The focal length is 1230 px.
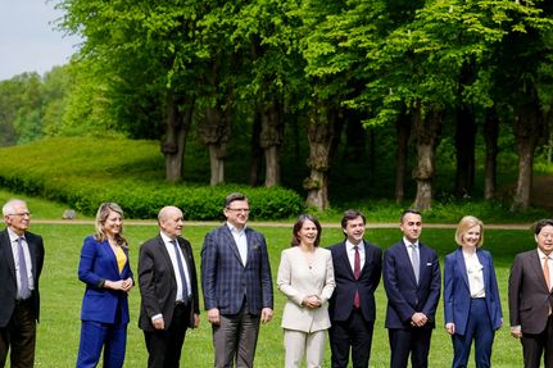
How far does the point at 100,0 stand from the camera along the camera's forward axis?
5073 centimetres

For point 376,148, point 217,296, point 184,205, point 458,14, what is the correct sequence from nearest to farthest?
point 217,296, point 458,14, point 184,205, point 376,148

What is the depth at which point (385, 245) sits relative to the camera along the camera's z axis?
121 feet

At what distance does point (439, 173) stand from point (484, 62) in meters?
30.7

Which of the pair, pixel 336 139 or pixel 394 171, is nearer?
pixel 336 139

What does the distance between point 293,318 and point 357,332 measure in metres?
0.70

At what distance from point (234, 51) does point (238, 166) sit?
14.1m

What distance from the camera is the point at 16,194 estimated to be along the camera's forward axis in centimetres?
6065

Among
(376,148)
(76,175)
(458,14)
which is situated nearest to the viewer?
(458,14)

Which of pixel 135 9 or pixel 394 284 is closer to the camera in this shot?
pixel 394 284

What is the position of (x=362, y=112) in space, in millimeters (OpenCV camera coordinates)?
(4038, -3377, 57629)

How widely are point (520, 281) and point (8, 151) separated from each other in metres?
60.4

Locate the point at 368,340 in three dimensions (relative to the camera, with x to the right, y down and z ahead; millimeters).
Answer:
(984, 1671, 13041)

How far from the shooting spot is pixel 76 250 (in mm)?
36887

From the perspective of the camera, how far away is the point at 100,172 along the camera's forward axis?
59854 mm

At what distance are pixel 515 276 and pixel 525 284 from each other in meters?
0.13

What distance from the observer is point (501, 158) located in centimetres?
7318

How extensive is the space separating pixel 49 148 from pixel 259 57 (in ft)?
78.8

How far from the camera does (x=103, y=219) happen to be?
12437 millimetres

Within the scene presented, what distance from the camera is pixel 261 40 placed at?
4928 centimetres

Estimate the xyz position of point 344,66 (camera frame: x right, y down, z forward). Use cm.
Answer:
(186, -323, 3362)

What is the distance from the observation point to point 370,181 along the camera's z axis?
6128 centimetres

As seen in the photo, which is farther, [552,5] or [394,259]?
[552,5]
